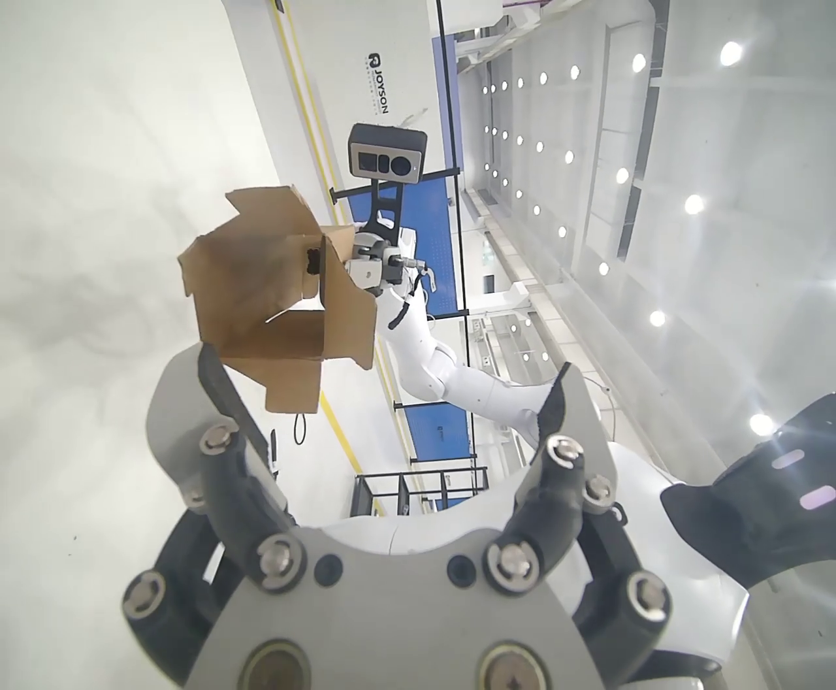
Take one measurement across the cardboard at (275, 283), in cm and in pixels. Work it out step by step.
Real size: about 13.3 cm
Edge pixels: (249, 188), (312, 412)
Apparent size = sqrt((312 - 249)^2 + (412 - 188)^2) = 233 px
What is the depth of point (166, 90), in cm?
33.5
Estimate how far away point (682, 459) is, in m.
3.798
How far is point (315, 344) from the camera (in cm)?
22.4
